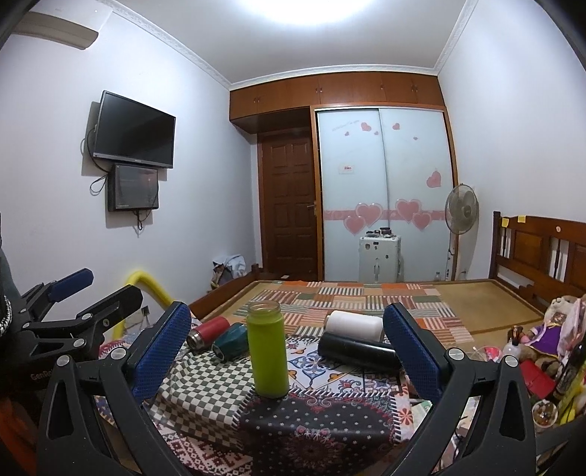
From the lens, the black cup at (x=357, y=352) is about 0.41 metres away.
The depth of the surface at (x=342, y=171) is 2.30 metres.
Between the surface at (x=388, y=55) and the white cup at (x=354, y=325), the one that comes first in depth is the white cup at (x=354, y=325).
The vector from the white cup at (x=354, y=325) to the black cup at (x=357, y=352) has a length of 0.08 metres.
